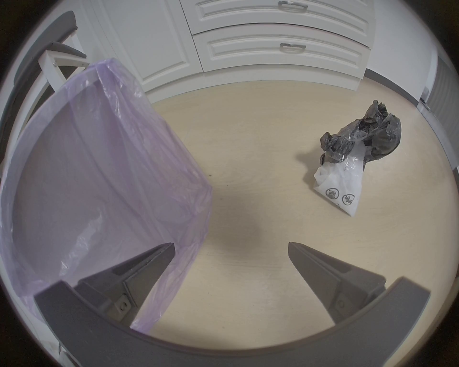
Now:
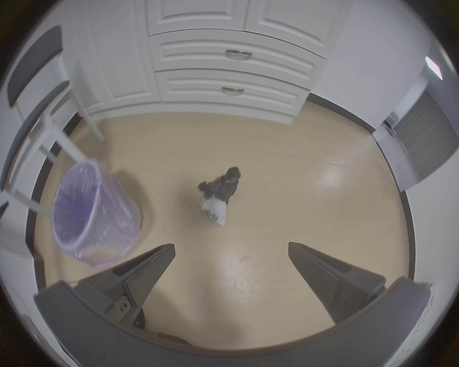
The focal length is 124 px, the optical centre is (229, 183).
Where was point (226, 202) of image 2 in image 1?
[363, 169]
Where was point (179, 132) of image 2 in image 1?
[235, 99]
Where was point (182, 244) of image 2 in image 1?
[289, 264]
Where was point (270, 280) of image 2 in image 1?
out of view
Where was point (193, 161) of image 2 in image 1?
[271, 124]
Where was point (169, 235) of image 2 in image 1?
[260, 248]
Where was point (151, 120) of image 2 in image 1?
[192, 96]
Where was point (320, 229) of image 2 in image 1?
out of view
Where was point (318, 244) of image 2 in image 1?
out of view
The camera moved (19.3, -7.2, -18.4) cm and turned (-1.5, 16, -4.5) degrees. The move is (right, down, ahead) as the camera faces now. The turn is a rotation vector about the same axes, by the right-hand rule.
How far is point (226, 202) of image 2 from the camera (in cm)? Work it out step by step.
Match in image 1: (363, 169)
Lens distortion: too large to triangulate
Estimated depth ≈ 38.9 cm
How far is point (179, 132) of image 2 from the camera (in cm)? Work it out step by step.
Match in image 1: (235, 99)
Lens distortion: too large to triangulate
Estimated depth ≈ 58.9 cm
